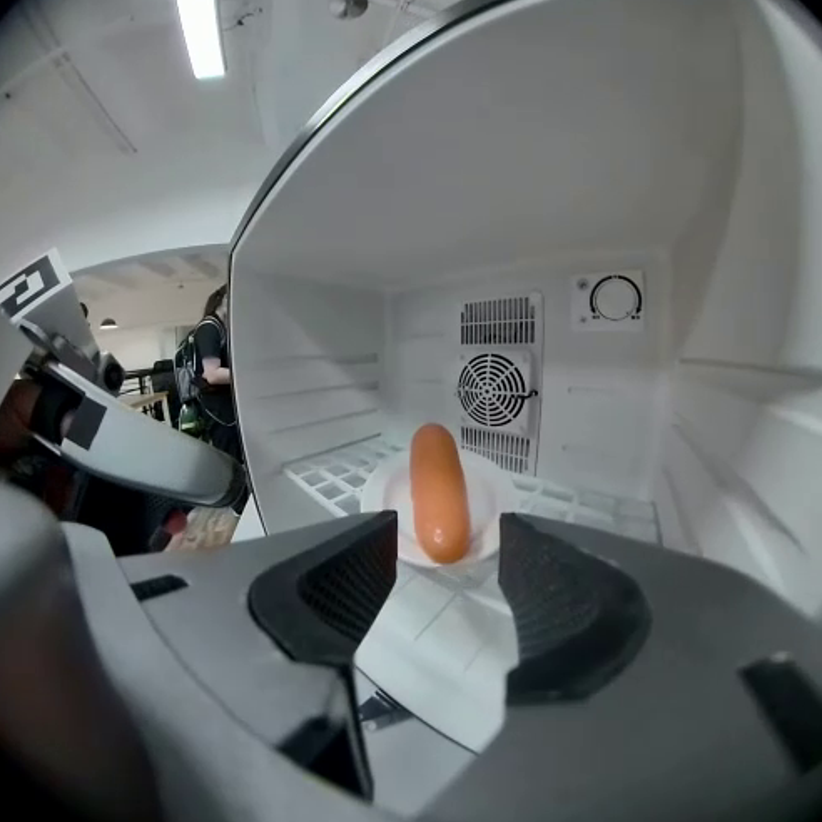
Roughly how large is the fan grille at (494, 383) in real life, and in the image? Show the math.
Real size ≈ 8.0 cm
Edge pixels: (476, 419), (507, 358)
Size in the image = √((507 - 476)² + (419 - 358)²) = 68 px
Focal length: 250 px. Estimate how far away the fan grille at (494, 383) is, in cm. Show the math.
Depth = focal length × real size / size in the image = 250 × 8.0 / 68 = 29.4 cm
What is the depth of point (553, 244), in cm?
19.8
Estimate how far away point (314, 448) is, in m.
0.292
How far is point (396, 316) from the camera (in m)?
0.357
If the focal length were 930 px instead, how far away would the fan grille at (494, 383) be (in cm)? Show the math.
Depth = focal length × real size / size in the image = 930 × 8.0 / 68 = 109.4 cm
